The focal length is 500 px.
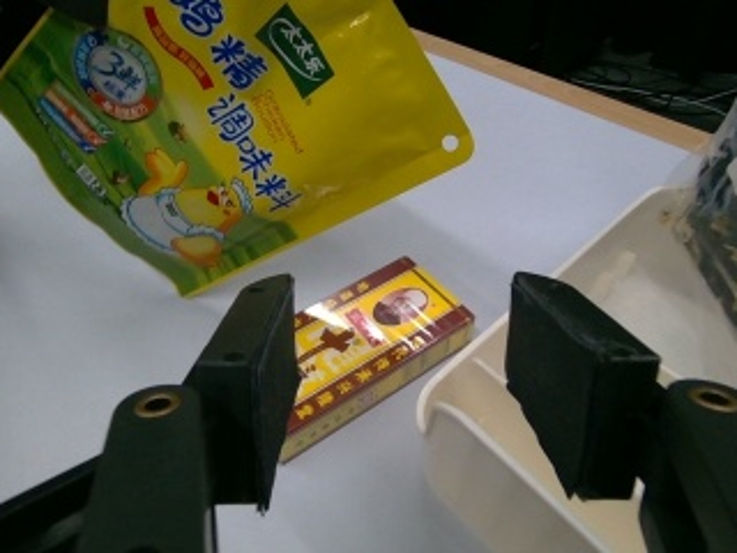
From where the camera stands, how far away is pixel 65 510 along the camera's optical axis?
0.201ft

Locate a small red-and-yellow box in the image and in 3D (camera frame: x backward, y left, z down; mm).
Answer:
(371, 339), at (-254, -2, 32)

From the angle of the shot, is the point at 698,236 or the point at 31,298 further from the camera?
the point at 31,298

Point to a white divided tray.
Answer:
(514, 459)

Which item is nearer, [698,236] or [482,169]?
[698,236]

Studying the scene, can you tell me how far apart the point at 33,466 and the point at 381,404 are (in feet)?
0.56

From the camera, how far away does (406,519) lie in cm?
21.7

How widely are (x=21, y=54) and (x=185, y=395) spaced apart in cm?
24.8

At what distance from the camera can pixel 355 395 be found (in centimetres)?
23.6

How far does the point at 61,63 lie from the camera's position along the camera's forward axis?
0.23 meters

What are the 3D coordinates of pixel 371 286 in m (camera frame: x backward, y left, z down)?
(-0.280, -0.002, 0.006)

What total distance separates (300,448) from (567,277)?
15.4 centimetres

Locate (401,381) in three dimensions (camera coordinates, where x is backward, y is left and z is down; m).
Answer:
(-0.255, -0.017, 0.053)

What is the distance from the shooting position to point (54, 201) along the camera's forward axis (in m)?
0.38

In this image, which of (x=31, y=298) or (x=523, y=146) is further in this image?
(x=523, y=146)

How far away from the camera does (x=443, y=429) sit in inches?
6.59

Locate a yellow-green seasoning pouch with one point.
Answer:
[217,127]

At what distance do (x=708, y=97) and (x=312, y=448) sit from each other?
2.07 metres

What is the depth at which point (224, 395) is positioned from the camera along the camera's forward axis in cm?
6.8

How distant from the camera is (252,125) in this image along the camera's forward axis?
0.752 feet
